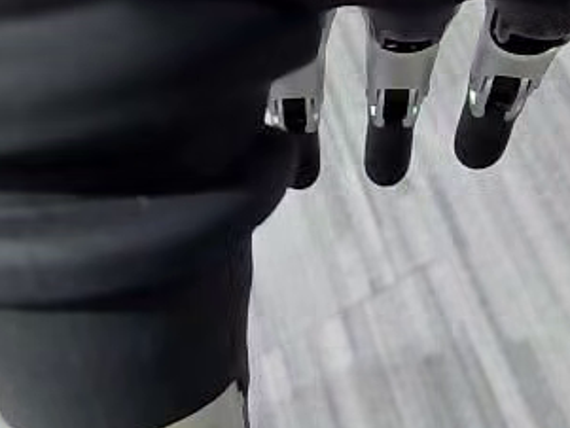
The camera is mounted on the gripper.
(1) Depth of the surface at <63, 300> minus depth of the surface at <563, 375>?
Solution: -492mm
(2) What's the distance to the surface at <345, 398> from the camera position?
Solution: 689mm
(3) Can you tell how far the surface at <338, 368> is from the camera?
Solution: 710mm
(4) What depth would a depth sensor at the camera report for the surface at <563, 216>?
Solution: 604mm
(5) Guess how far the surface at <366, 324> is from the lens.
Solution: 706mm
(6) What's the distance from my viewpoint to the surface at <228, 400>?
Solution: 69mm
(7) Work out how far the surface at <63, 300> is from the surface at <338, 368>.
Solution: 687mm
